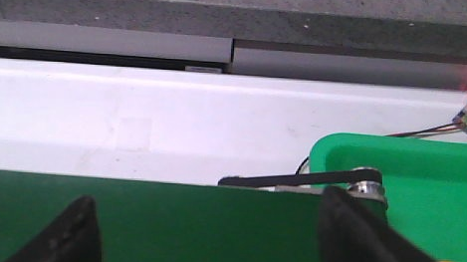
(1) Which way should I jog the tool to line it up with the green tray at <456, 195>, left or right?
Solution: Right
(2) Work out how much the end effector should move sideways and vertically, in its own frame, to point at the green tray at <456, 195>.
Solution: Right by 0.217 meters, then down by 0.164 meters
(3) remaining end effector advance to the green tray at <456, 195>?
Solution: ~0.280 meters
